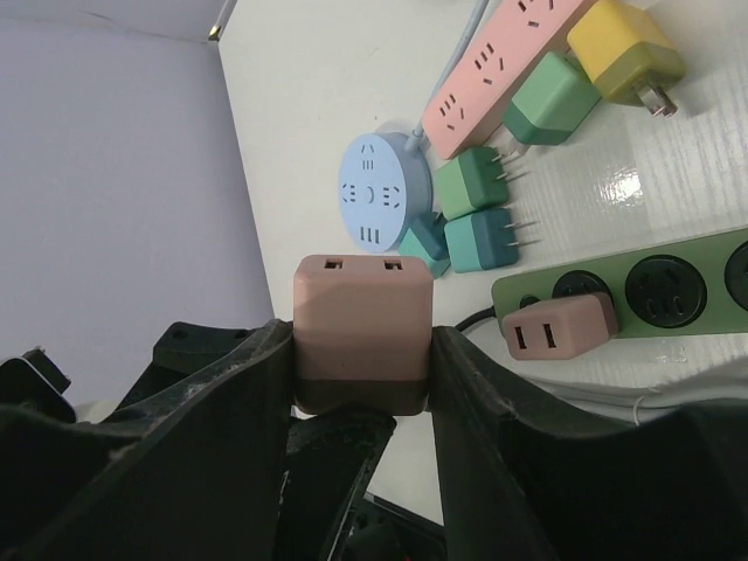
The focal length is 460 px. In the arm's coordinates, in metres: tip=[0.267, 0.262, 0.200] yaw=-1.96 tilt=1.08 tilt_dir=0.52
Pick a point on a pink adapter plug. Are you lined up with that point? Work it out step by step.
Pink adapter plug: pixel (362, 306)
Going straight down, the gripper lands at: (624, 262)
Error right in the image ≈ 0.014 m (as if seen from straight overhead; perspective puts the point's pixel left of the landing spot)
Error up in the image ≈ 0.016 m (as if seen from straight overhead; perspective puts the point's pixel below the landing spot)
Image right, in the arm's axes = (cos(yaw), sin(yaw)) = (cos(-1.96), sin(-1.96)) = (-0.379, -0.925)
Image up, in the arm's axes = (-sin(yaw), cos(yaw)) = (0.925, -0.379)
Move = error right × image right + error up × image up = 0.014 × (-0.379, -0.925) + 0.016 × (0.925, -0.379) = (0.009, -0.019) m
Goal = tip + move = (0.267, 0.262) + (0.009, -0.019) = (0.276, 0.243) m
Distance to move = √(0.009² + (-0.019)²) = 0.021 m
Lined up (within 0.02 m)? 0.021 ≥ 0.02, so no
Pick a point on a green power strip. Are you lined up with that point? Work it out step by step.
Green power strip: pixel (681, 286)
Going straight down, the gripper lands at: (624, 262)
Error right in the image ≈ 0.029 m
Error up in the image ≈ -0.005 m
Image right, in the arm's axes = (cos(yaw), sin(yaw)) = (cos(-1.96), sin(-1.96)) = (-0.379, -0.925)
Image up, in the arm's axes = (-sin(yaw), cos(yaw)) = (0.925, -0.379)
Move = error right × image right + error up × image up = 0.029 × (-0.379, -0.925) + (-0.005) × (0.925, -0.379) = (-0.016, -0.025) m
Goal = tip + move = (0.267, 0.262) + (-0.016, -0.025) = (0.251, 0.237) m
Distance to move = √((-0.016)² + (-0.025)²) = 0.030 m
Lined up (within 0.02 m)? 0.030 ≥ 0.02, so no
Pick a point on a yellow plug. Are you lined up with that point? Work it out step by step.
Yellow plug: pixel (632, 63)
Going straight down, the gripper lands at: (624, 262)
Error right in the image ≈ -0.005 m
Error up in the image ≈ 0.094 m
Image right, in the arm's axes = (cos(yaw), sin(yaw)) = (cos(-1.96), sin(-1.96)) = (-0.379, -0.925)
Image up, in the arm's axes = (-sin(yaw), cos(yaw)) = (0.925, -0.379)
Move = error right × image right + error up × image up = -0.005 × (-0.379, -0.925) + 0.094 × (0.925, -0.379) = (0.089, -0.031) m
Goal = tip + move = (0.267, 0.262) + (0.089, -0.031) = (0.356, 0.231) m
Distance to move = √(0.089² + (-0.031)²) = 0.094 m
Lined up (within 0.02 m)? 0.094 ≥ 0.02, so no
